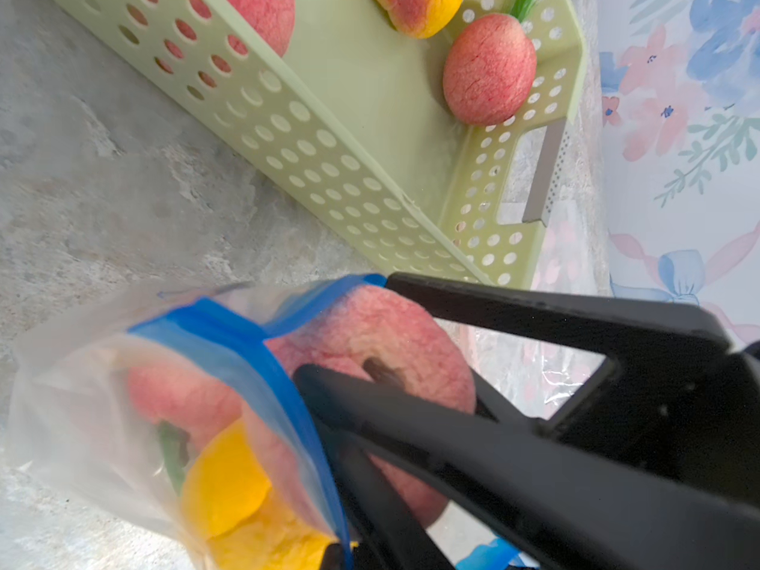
Question: After mirroring the image top-to-bottom, which would appear higher, the pink fruit at pixel [489, 69] or the fuzzy round pink peach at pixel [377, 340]?
Answer: The fuzzy round pink peach

Question: After exchanging the positions of the fuzzy round pink peach and the pink fruit at pixel [489, 69], would the camera see the pink fruit at pixel [489, 69] as the more distant of the two?
Answer: No

